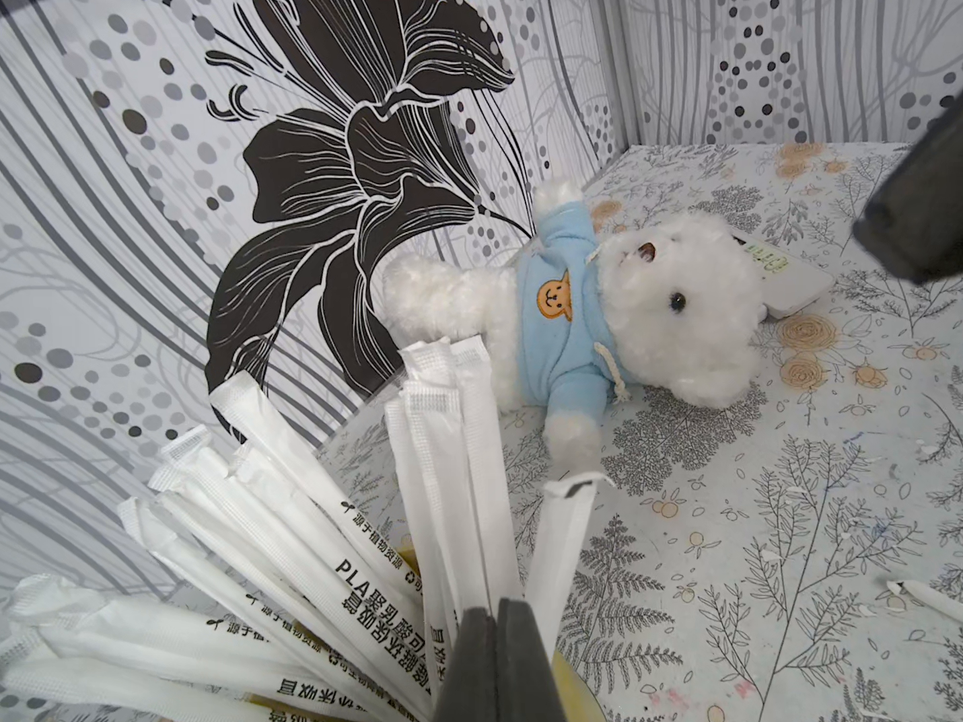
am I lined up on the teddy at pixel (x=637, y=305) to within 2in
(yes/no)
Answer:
No
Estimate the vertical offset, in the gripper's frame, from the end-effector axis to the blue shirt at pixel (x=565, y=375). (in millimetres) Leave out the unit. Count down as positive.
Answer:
+76
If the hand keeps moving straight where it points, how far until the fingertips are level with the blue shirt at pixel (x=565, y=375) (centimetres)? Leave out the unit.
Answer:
25
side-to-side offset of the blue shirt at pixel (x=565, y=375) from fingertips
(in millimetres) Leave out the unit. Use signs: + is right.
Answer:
+58
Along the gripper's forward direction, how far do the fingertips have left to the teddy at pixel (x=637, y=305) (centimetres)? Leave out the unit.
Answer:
24
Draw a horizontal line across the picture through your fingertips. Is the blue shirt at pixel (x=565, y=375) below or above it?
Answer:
Above
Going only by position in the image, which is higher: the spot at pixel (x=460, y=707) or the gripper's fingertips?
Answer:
The gripper's fingertips
